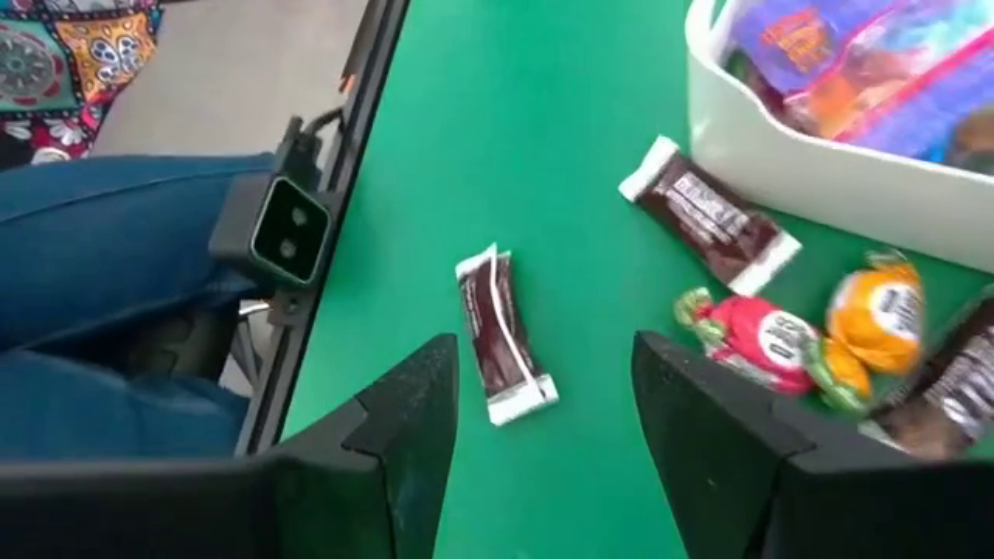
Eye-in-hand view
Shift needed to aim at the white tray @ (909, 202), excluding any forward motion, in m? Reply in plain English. Slide 0.135m to the right and 0.020m up.
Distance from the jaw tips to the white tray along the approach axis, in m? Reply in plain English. That'd be 0.077m.
